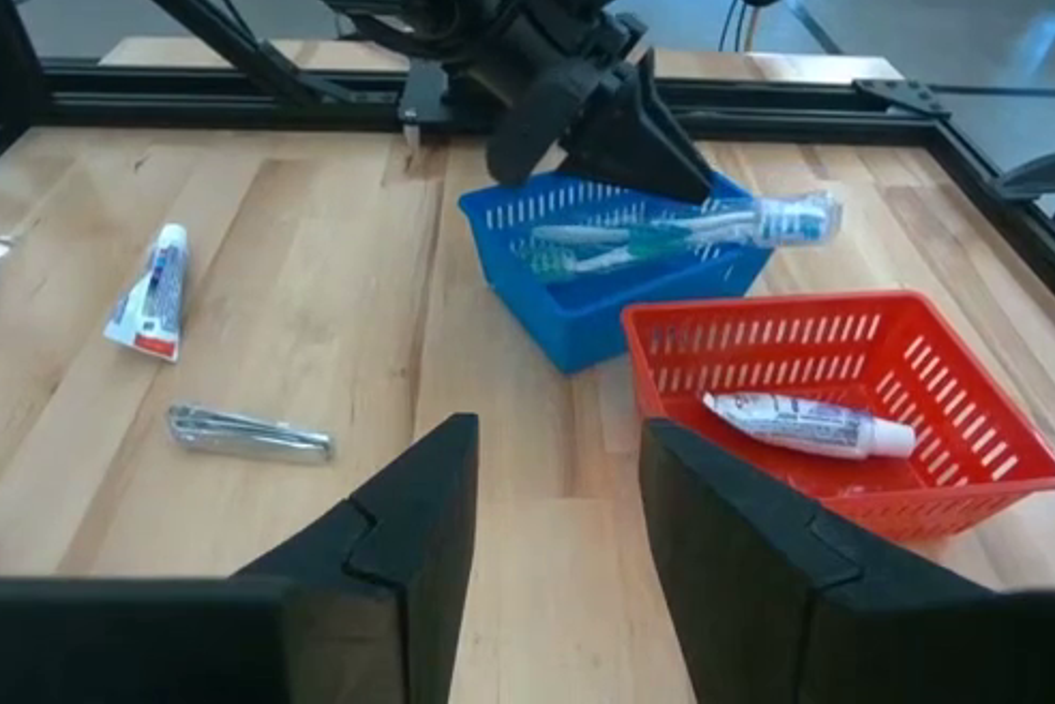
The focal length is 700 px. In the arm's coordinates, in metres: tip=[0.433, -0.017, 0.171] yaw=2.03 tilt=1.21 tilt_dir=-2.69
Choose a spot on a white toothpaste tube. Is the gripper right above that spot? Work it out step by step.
White toothpaste tube: at (803, 426)
Spot straight below the gripper: below the picture
Error right in the picture ≈ 0.128 m
Error up in the picture ≈ 0.140 m
Picture right, in the arm's axes = (cos(yaw), sin(yaw)) = (cos(2.03), sin(2.03)) = (-0.443, 0.896)
Picture up, in the arm's axes = (-sin(yaw), cos(yaw)) = (-0.896, -0.443)
Move = error right × picture right + error up × picture up = 0.128 × (-0.443, 0.896) + 0.140 × (-0.896, -0.443) = (-0.182, 0.053) m
New position = tip + move = (0.433, -0.017) + (-0.182, 0.053) = (0.251, 0.036) m
Distance to move = √((-0.182)² + 0.053²) = 0.190 m
Lined up (within 0.02 m)? 0.190 ≥ 0.02, so no
